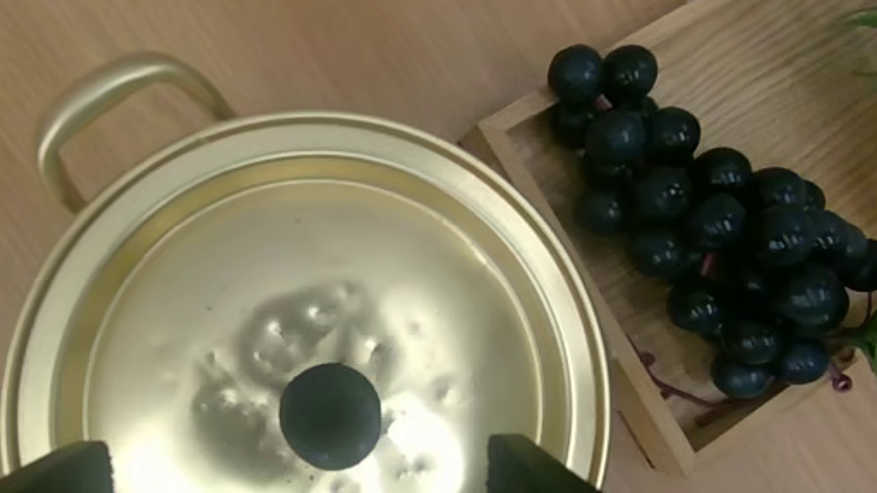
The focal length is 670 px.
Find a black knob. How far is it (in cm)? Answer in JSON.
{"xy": [330, 414], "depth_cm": 16.3}
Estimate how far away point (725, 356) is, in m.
0.257
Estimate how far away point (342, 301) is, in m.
0.191
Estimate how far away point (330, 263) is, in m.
0.192
